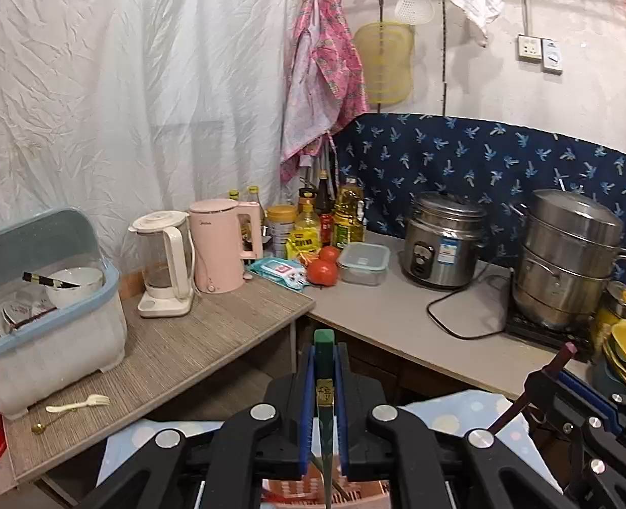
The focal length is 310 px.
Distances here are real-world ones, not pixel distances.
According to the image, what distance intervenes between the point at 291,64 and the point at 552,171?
3.319ft

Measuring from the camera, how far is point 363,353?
2.894 feet

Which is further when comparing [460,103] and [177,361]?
[460,103]

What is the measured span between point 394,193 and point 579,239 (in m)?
0.80

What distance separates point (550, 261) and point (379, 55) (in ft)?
3.47

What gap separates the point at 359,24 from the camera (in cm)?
110.7

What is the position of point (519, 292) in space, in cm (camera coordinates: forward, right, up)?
(69.5, 54.8, -9.4)

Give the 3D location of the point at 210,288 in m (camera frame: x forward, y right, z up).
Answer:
(0.804, -0.276, -0.090)

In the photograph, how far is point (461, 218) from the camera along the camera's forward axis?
79.6 cm

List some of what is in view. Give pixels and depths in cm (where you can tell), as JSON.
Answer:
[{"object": "rice cooker", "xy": [443, 241], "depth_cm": 82.0}, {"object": "green chopstick", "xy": [327, 479]}, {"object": "red chopstick", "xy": [509, 411]}, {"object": "steamer pot", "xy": [567, 261], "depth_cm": 53.0}, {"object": "L-shaped counter", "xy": [203, 342], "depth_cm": 61.7}, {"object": "dish bin", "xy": [36, 327]}]

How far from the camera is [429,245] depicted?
0.85m

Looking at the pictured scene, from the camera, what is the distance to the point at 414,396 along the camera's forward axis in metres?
0.80

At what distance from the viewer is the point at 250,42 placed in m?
0.85

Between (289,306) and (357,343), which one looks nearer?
(289,306)

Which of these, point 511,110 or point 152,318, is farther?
point 511,110

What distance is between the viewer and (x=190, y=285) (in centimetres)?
70.7

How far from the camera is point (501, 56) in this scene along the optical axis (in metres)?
0.82

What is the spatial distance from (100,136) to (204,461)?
0.78 m
